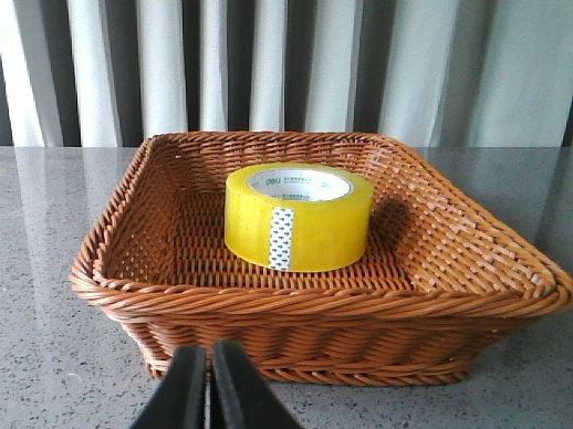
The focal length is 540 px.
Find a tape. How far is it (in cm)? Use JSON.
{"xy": [297, 216], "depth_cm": 37.2}
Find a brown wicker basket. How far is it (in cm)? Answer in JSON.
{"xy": [446, 281], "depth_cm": 34.5}
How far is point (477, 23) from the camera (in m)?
0.727
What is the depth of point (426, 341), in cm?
27.3
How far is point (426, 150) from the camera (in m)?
0.747
